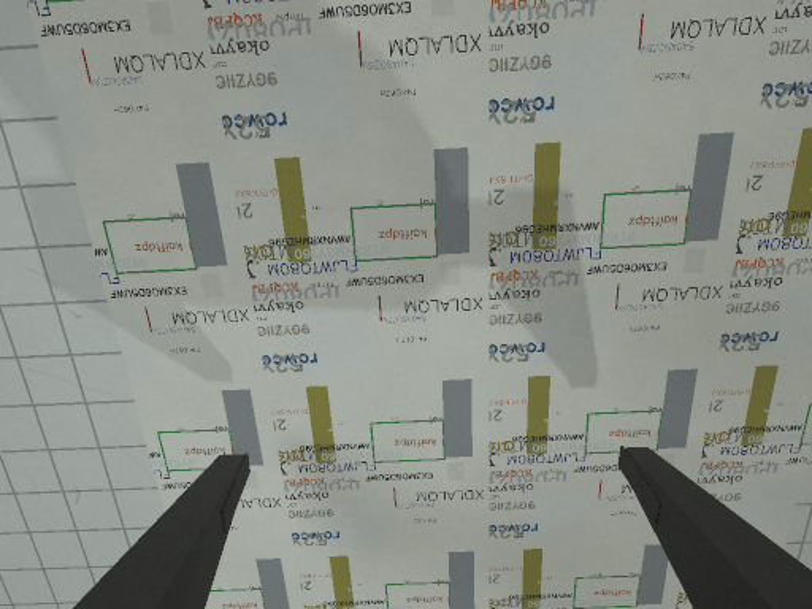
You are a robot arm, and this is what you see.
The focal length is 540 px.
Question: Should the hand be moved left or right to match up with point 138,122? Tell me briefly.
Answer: Left, judging by the image.

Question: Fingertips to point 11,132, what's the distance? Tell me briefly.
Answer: It's 0.139 m.

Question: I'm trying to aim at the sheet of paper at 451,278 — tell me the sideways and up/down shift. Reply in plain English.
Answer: Needs 0.005 m to the right and 0.044 m up to point at the sheet of paper at 451,278.

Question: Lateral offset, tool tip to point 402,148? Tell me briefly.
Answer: My estimate is 0.008 m to the left.

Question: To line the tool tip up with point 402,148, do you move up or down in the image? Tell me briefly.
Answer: It has to go up to point at point 402,148.

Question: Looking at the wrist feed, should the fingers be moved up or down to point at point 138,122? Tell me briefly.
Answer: Looks like up.

